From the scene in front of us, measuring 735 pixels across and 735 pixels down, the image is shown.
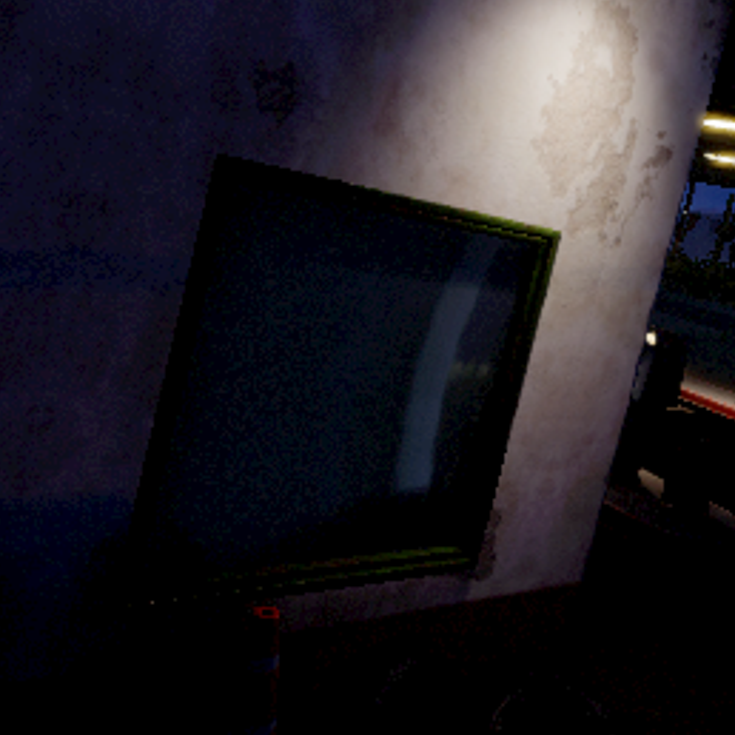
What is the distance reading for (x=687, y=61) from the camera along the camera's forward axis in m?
4.19

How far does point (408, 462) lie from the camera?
13.0ft

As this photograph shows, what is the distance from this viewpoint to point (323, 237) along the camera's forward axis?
332 centimetres

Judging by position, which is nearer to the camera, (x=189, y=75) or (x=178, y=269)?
(x=189, y=75)

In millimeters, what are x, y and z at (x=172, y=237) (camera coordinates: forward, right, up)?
(2903, -619, 434)

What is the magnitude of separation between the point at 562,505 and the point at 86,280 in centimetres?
275

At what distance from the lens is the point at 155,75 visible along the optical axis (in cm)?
269

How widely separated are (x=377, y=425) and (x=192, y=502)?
2.68ft

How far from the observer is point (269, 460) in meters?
3.50

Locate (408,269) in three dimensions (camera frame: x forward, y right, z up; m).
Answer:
(3.61, 0.17, 0.42)

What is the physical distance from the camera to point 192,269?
2.96 meters

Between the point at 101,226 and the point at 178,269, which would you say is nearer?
the point at 101,226

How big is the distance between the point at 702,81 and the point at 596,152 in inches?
32.5

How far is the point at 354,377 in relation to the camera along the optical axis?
143 inches

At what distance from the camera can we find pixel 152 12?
8.57ft

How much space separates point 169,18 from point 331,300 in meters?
1.21

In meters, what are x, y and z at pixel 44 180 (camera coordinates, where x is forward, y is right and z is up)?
(2.61, -0.93, 0.55)

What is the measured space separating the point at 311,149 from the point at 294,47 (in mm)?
358

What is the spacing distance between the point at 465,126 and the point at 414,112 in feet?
0.89

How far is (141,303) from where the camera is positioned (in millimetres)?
2917
